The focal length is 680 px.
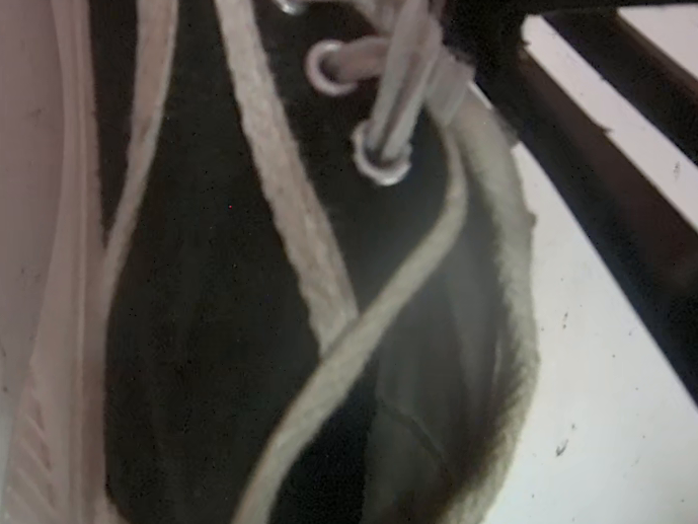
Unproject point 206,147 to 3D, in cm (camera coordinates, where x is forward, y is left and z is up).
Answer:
(9.3, 2.0, 1.5)

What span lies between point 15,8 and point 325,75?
67 millimetres

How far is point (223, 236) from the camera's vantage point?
93 mm

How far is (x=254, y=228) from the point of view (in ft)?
0.304

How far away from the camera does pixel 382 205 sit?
0.099 m

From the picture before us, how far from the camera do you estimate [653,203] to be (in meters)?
0.126

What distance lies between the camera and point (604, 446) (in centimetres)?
33.3

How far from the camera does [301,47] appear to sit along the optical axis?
97mm

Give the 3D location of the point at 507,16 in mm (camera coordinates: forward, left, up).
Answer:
(128, -27, 42)

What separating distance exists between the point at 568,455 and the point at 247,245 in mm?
254

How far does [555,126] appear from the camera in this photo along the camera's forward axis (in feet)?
0.434

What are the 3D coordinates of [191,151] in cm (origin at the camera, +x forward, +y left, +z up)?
(9.3, 2.2, 1.5)

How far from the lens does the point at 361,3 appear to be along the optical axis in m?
0.104

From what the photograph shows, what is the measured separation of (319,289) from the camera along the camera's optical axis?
0.091 meters
